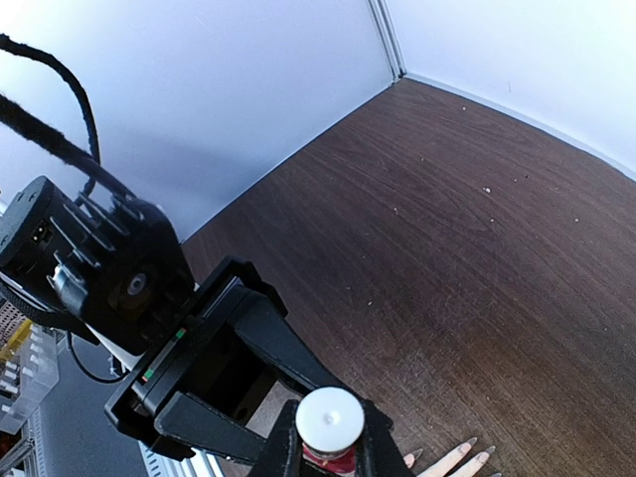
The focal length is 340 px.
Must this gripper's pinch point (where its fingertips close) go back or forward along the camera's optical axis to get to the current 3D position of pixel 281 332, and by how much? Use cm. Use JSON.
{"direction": "forward", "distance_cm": 4.1}

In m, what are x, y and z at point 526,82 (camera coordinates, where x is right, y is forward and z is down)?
(0.353, 0.469, -0.265)

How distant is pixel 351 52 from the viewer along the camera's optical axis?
671 mm

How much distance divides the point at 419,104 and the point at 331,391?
0.659 metres

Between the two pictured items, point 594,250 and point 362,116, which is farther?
point 362,116

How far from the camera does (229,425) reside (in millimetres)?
110

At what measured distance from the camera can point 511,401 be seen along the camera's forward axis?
0.284 meters

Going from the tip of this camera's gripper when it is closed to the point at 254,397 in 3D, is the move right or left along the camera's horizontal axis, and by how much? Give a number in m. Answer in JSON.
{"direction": "left", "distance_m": 0.037}

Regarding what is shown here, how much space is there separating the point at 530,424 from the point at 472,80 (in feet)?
1.972

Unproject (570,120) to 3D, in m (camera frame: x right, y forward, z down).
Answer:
(0.413, 0.432, -0.192)

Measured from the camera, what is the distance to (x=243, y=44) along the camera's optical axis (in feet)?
1.793

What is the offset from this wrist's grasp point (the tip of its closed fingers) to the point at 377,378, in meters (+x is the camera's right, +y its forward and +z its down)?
(0.061, 0.267, 0.107)

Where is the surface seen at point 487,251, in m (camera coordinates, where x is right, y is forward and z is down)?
(0.211, 0.396, 0.020)

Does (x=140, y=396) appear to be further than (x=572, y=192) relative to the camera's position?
No

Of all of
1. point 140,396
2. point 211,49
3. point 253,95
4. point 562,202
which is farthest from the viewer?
point 253,95

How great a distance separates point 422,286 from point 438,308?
0.037m

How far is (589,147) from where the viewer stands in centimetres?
41.4

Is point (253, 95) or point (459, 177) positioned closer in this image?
point (459, 177)

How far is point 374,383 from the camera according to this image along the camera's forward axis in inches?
14.02

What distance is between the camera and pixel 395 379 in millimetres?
350

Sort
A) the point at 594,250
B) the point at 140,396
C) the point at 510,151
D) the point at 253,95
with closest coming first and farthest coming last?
the point at 140,396, the point at 594,250, the point at 510,151, the point at 253,95

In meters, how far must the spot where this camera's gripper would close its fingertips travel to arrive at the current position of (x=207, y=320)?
0.073

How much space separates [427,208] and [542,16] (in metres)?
0.356

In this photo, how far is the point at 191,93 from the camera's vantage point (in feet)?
1.792

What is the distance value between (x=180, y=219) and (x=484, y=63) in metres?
0.679

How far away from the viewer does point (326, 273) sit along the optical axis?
1.545 feet

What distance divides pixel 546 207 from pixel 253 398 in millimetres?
434
